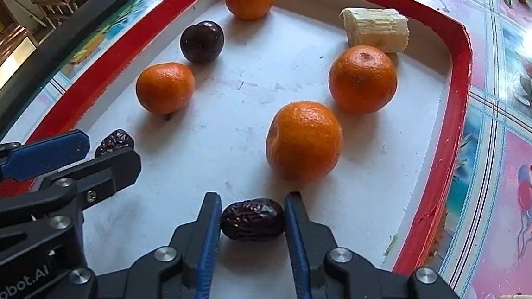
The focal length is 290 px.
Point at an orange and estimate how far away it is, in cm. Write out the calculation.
Pixel: (304, 137)
Edge pixels: (304, 101), (304, 181)
Size in the image = 181 − 101 = 80 px
True size ≈ 3.4 cm
Distance = focal length × true size ÷ size in the image = 290 × 3.4 ÷ 80 = 12.3 cm
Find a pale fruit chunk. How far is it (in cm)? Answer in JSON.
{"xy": [383, 28], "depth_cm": 15.0}
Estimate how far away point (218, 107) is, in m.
0.165
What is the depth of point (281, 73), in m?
0.172
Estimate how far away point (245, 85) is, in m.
0.171
